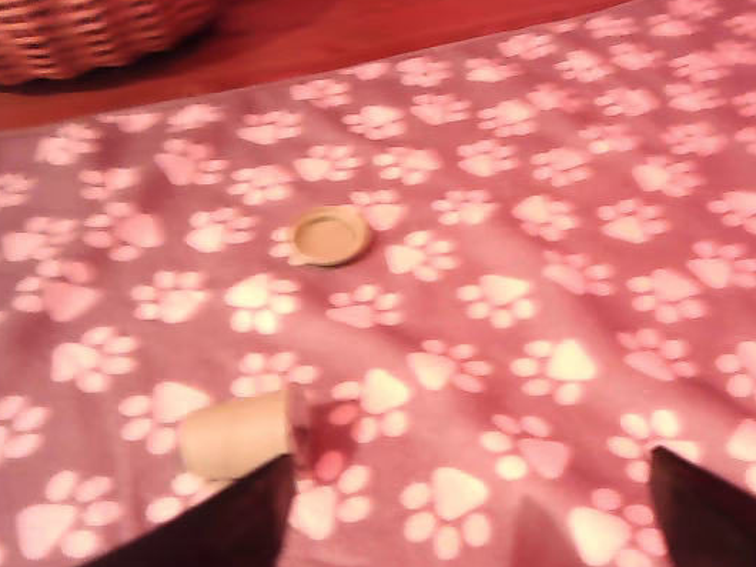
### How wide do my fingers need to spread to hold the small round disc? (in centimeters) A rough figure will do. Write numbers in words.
Four centimetres

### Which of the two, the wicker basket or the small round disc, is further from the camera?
The wicker basket

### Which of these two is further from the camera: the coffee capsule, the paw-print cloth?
The paw-print cloth

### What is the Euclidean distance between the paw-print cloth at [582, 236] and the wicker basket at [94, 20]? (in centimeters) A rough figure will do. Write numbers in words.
Thirty centimetres

